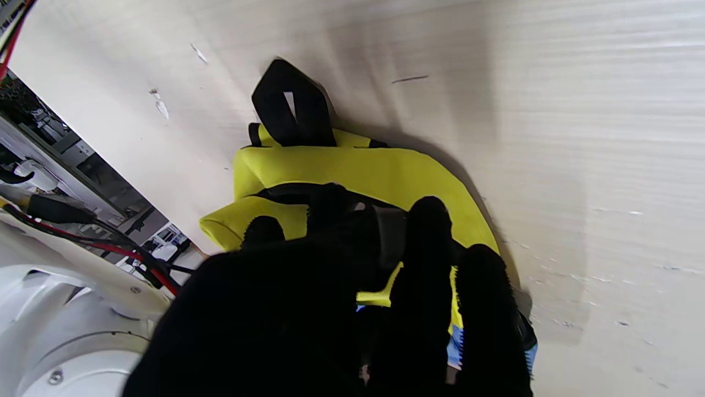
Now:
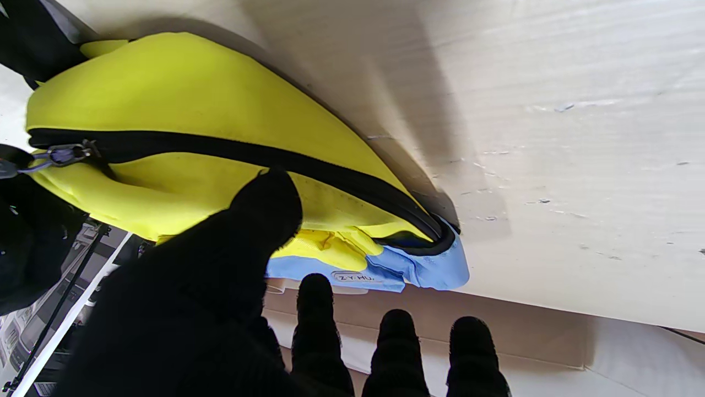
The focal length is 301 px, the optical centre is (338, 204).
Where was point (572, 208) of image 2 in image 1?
[645, 335]
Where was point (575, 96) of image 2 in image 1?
[681, 263]
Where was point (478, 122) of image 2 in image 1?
[600, 257]
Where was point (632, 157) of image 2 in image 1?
out of view
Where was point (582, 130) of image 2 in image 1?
[677, 284]
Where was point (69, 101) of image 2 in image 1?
[343, 174]
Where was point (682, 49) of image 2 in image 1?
out of view
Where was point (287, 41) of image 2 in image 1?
[489, 174]
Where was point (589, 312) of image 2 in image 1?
out of view
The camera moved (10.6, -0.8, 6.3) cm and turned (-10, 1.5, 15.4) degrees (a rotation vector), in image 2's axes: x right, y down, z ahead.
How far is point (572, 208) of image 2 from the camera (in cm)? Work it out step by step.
In image 1: (645, 335)
Lens distortion: too large to triangulate
Depth by eye: about 18.9 cm
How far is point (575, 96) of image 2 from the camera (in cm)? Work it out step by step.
In image 1: (681, 263)
Lens distortion: too large to triangulate
Depth by eye: about 11.7 cm
